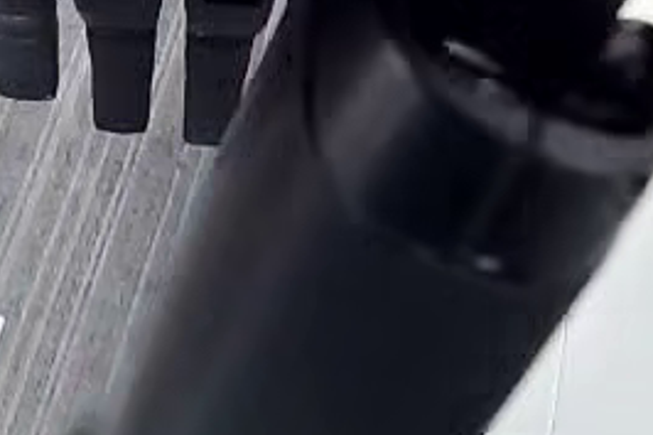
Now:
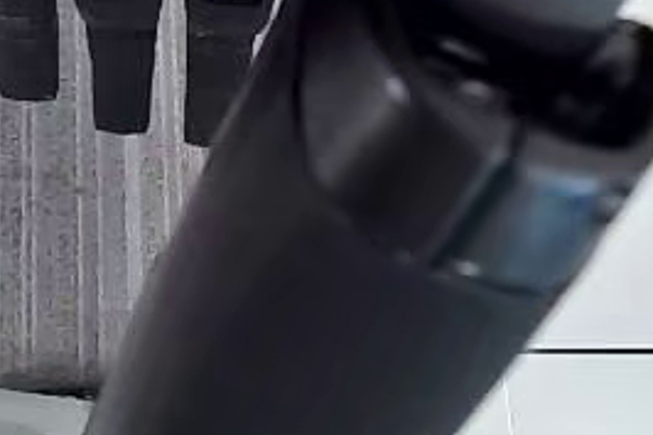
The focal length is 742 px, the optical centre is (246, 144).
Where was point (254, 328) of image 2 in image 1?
on the gripper
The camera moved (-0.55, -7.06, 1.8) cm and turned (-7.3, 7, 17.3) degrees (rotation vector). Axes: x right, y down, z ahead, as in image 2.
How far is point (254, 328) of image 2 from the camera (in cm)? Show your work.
Same point in image 1: it moves with the camera, so can't triangulate
Depth by eye ≈ 6.0 cm
